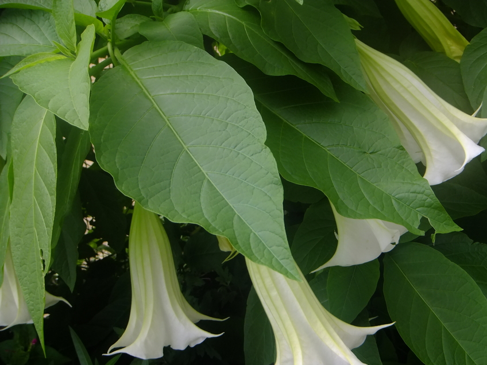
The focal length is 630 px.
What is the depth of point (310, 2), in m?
0.627
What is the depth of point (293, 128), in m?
0.618
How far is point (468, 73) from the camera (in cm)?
71.5
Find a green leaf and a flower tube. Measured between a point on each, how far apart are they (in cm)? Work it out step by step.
Green leaf: at (33, 201), depth ≈ 55.1 cm
Flower tube: at (156, 295), depth ≈ 71.6 cm
Difference in the image plane ≈ 12.5 cm
Depth difference = 71.6 − 55.1 = 16.5 cm
Distance = √(difference in the image plane² + depth difference²) = √(12.5² + 16.5²) = 20.7 cm
